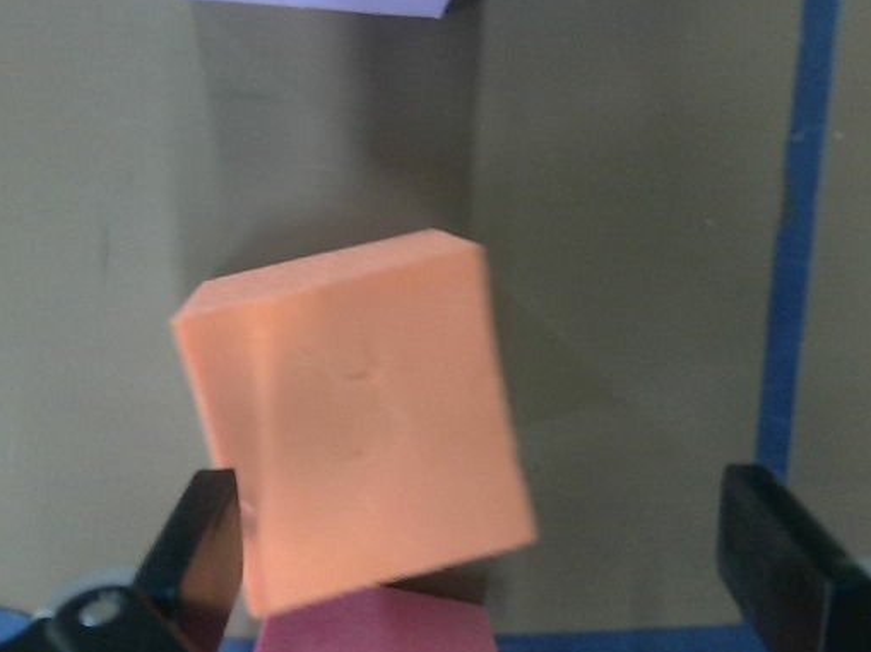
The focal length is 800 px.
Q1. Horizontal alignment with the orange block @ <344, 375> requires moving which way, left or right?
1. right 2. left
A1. 2

